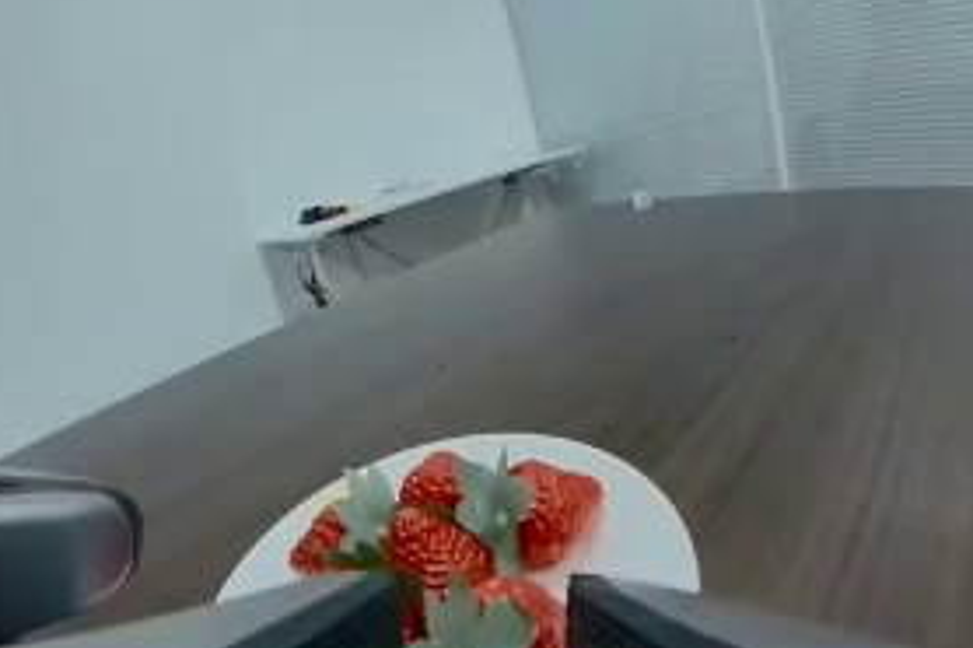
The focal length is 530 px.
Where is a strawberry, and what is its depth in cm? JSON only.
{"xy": [568, 502], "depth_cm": 15.7}
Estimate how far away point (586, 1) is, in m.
1.717
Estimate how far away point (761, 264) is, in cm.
36.8
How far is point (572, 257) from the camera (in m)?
0.513
